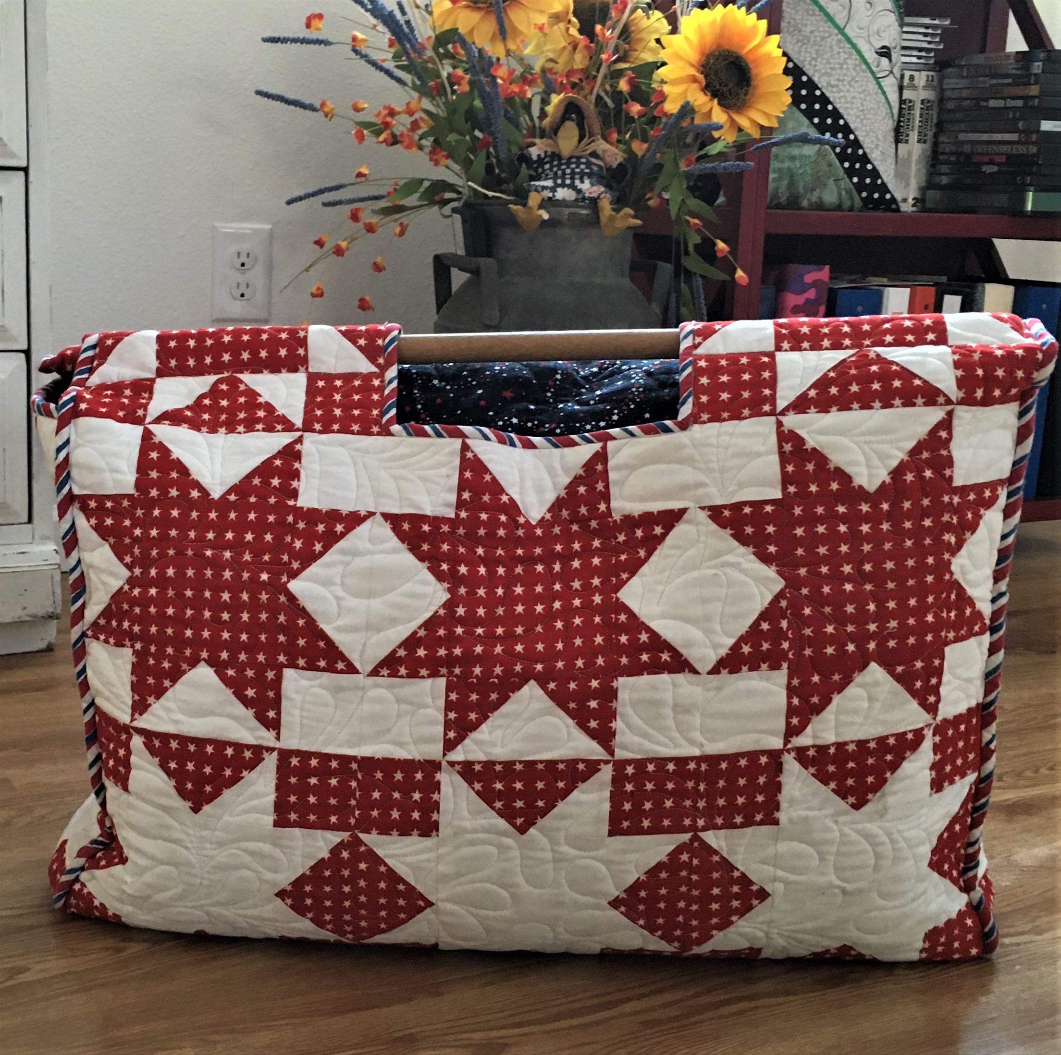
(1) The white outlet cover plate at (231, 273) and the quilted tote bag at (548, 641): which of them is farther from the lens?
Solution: the white outlet cover plate
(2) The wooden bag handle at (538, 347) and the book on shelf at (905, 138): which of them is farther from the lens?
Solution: the book on shelf
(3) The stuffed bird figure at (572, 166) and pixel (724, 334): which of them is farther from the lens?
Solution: the stuffed bird figure at (572, 166)
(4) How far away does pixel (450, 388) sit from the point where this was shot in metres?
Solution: 1.31 m
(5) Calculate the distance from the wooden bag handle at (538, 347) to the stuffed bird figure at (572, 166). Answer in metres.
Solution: 0.42 m
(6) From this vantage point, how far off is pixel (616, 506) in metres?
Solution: 1.26 m
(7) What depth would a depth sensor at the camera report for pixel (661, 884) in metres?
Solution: 1.26 m
